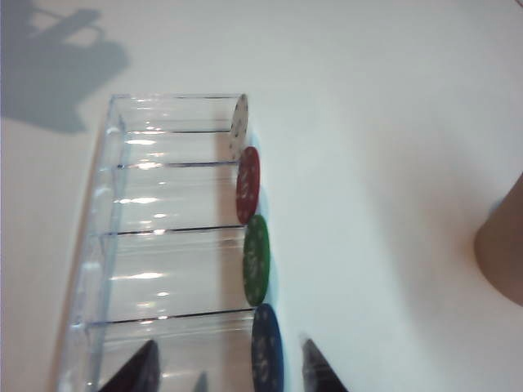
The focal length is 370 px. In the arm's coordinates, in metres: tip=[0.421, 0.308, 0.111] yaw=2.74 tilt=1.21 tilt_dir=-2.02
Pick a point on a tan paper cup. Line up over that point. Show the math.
Tan paper cup: at (500, 254)
Spot straight below the gripper: (220, 389)
Error right in the image ≈ 0.126 m
Error up in the image ≈ 0.060 m
Image right, in the arm's axes = (cos(yaw), sin(yaw)) = (cos(2.74), sin(2.74)) = (-0.920, 0.391)
Image up, in the arm's axes = (-sin(yaw), cos(yaw)) = (-0.391, -0.920)
Move = error right * image right + error up * image up = 0.126 * (-0.920, 0.391) + 0.060 * (-0.391, -0.920) = (-0.139, -0.006) m
Target = tip + move = (0.421, 0.308) + (-0.139, -0.006) = (0.282, 0.302) m
Distance to move = sqrt((-0.139)^2 + (-0.006)^2) = 0.139 m
Already lined up (within 0.02 m)? 0.139 >= 0.02, so no
